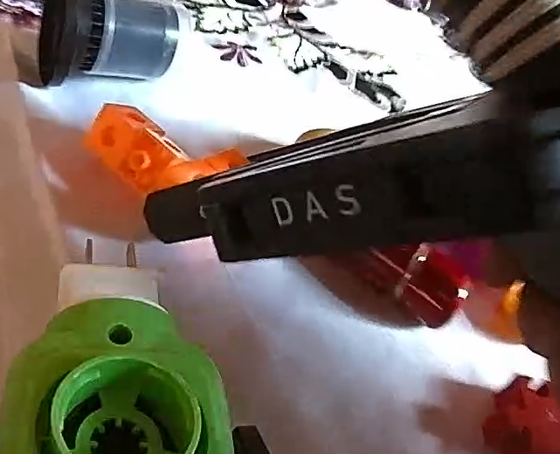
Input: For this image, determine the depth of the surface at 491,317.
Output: 226 mm, roughly.
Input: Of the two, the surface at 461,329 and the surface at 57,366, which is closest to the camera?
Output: That's the surface at 57,366.
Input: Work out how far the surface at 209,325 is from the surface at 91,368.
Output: About 79 mm.
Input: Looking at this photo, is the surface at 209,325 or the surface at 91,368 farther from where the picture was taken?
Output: The surface at 209,325 lies farther out.
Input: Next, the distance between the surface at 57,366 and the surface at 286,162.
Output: Straight line: 63 mm.
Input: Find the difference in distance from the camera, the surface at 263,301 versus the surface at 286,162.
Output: Around 73 mm deeper.
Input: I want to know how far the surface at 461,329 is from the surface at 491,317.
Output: approx 23 mm
